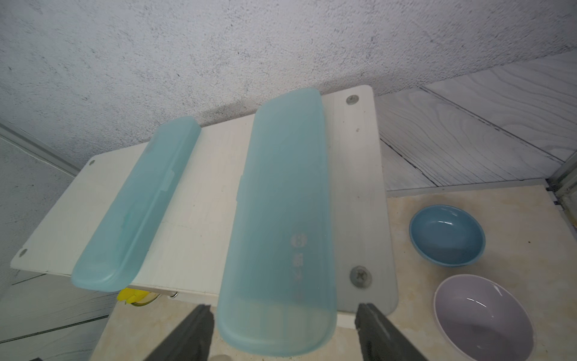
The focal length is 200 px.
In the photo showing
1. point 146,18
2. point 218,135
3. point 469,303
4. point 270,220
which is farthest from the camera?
point 469,303

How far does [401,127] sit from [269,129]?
30.8cm

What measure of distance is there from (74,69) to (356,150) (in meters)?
0.519

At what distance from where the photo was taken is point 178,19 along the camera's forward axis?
28.9 cm

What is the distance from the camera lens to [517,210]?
1.278ft

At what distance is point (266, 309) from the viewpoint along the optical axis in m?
0.115

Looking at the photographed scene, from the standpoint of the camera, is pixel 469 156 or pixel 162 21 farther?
pixel 469 156

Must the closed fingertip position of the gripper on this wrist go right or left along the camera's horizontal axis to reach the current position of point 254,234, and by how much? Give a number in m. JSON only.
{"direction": "left", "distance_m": 0.022}

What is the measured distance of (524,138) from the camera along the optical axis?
349mm

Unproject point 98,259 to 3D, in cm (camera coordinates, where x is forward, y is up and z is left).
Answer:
(19.0, -6.1, 17.6)

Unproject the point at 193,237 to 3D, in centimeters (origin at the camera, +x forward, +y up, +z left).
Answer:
(18.4, -4.1, 8.4)

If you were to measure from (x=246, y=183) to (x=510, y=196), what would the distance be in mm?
540

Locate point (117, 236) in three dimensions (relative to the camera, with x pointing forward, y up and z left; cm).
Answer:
(19.5, -4.3, 16.2)

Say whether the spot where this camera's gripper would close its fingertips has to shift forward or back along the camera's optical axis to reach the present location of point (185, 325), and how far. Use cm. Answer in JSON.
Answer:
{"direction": "back", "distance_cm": 2.0}

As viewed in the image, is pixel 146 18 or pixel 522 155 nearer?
pixel 146 18

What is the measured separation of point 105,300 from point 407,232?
905 mm

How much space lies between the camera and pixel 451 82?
0.310 metres

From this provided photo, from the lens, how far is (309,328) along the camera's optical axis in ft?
0.342

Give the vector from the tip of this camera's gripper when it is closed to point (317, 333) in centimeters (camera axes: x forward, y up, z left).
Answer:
(0.7, -1.7, -1.6)

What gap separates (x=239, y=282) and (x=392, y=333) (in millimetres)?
90

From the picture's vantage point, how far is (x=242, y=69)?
33.5 cm

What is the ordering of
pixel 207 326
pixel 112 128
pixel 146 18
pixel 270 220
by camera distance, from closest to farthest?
pixel 207 326
pixel 270 220
pixel 146 18
pixel 112 128

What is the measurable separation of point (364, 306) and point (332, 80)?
327 millimetres

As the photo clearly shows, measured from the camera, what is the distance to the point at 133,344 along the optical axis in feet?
1.789

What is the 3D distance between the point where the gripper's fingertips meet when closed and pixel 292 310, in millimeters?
18

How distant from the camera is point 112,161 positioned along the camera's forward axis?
341 millimetres

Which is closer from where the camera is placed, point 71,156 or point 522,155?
point 522,155
